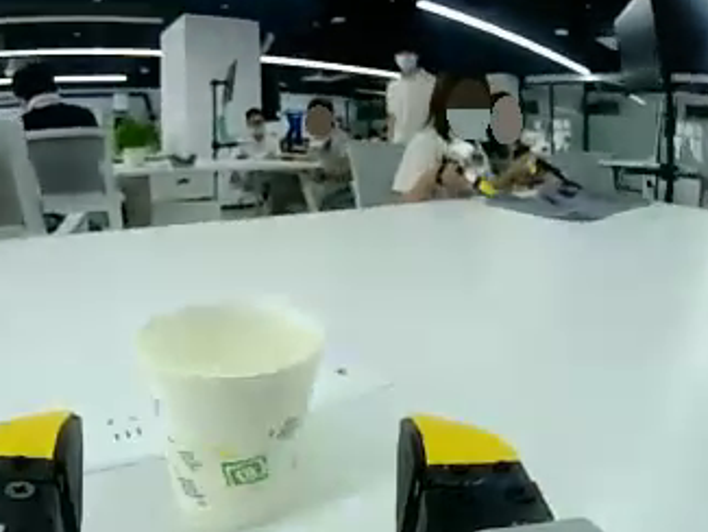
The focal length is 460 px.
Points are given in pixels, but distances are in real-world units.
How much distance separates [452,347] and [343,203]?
9.337ft

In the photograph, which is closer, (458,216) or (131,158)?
(458,216)

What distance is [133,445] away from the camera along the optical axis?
0.21 meters

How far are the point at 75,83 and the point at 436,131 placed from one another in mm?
4759

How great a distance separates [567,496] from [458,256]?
1.556ft

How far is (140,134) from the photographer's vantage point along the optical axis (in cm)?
269.0

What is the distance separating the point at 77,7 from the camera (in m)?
3.70

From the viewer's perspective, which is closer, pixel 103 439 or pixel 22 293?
pixel 103 439

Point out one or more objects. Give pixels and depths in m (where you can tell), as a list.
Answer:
- single paper cup (227, 408): 0.141 m
- white table (648, 367)
- flat white strip (123, 432): 0.220 m

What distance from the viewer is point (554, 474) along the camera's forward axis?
0.21 meters

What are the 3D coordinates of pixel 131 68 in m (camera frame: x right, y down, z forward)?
(-2.524, -2.290, 4.550)

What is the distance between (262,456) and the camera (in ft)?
0.51

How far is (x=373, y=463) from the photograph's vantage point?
222 millimetres

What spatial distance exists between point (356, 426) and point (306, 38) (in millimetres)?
5028

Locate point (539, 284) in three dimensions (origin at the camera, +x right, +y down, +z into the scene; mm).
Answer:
(225, 27, 525)

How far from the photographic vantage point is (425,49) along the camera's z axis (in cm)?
465.9

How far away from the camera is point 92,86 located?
172.68 inches
